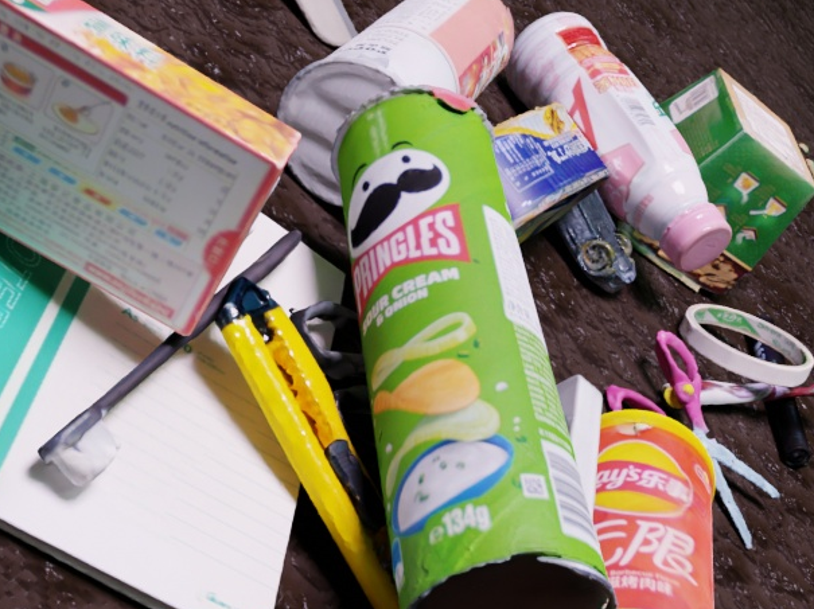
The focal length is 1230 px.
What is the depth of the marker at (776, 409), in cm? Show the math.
Edges: (761, 342), (798, 469)
Real size parallel to the image plane: about 8.9 cm
Size in pixels = sqrt((798 - 761)^2 + (469 - 342)^2) = 132 px
Depth = focal length * real size / size in pixels = 1230 * 8.9 / 132 = 82.9 cm
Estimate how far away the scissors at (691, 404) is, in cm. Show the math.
Edges: (605, 394), (753, 545)
Real size parallel to the image plane: about 11.7 cm
Size in pixels = sqrt((753 - 605)^2 + (545 - 394)^2) = 211 px
Depth = focal length * real size / size in pixels = 1230 * 11.7 / 211 = 68.2 cm
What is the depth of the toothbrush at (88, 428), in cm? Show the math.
Edges: (46, 464), (300, 241)
Real size parallel to the image plane: about 11.9 cm
Size in pixels = sqrt((300 - 46)^2 + (464 - 241)^2) = 338 px
Depth = focal length * real size / size in pixels = 1230 * 11.9 / 338 = 43.3 cm
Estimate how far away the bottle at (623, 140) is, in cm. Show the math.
Edges: (528, 24), (718, 258)
Real size parallel to the image plane: about 19.2 cm
Size in pixels = sqrt((718 - 528)^2 + (258 - 24)^2) = 301 px
Depth = focal length * real size / size in pixels = 1230 * 19.2 / 301 = 78.5 cm
